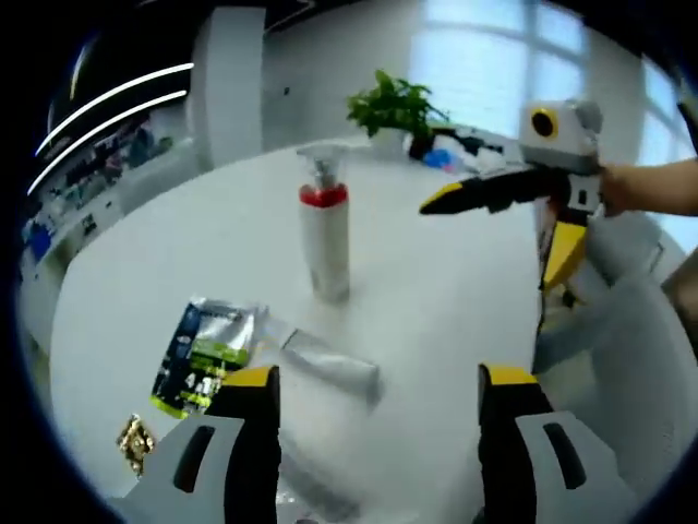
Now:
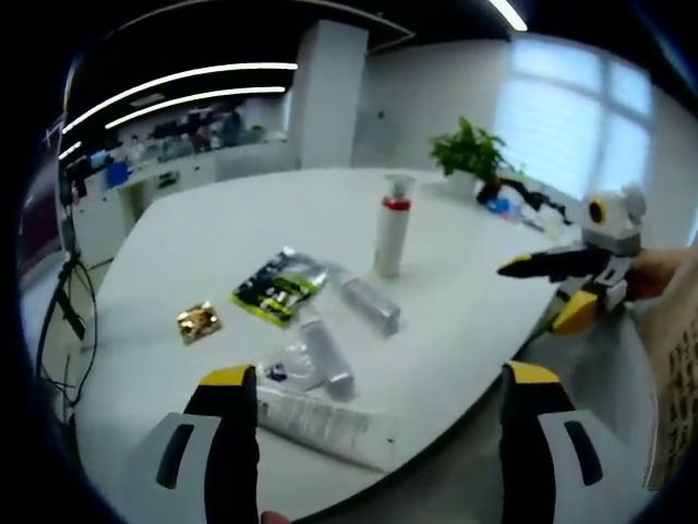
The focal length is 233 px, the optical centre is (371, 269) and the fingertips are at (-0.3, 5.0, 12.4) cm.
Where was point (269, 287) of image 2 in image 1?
[189, 374]
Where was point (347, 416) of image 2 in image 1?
out of view
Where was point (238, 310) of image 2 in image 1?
[166, 418]
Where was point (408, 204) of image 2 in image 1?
[343, 192]
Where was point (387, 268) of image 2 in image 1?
[332, 288]
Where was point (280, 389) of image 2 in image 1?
out of view
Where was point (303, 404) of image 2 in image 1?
out of view
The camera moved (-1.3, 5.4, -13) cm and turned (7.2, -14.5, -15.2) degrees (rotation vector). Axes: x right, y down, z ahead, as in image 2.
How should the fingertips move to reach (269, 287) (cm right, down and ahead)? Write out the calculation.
Match in image 1: (189, 374)
Lens distortion: too large to triangulate
Depth by eye ≈ 32.8 cm
Right of the camera ≈ -15.4 cm
Down from the camera ≈ 2.8 cm
Offset = (right, down, depth) − fingertips = (-15.4, 2.8, 32.8) − (-0.3, 5.0, 12.4) = (-15.1, -2.2, 20.4) cm
Between the fingers? no
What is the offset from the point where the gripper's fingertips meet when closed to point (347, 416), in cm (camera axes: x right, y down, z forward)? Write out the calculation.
Match in image 1: out of view, so can't triangulate
Depth by eye ≈ 17.8 cm
Right of the camera ≈ -2.2 cm
Down from the camera ≈ 13.2 cm
Offset = (right, down, depth) − fingertips = (-2.2, 13.2, 17.8) − (-0.3, 5.0, 12.4) = (-1.9, 8.2, 5.4) cm
Between the fingers? no
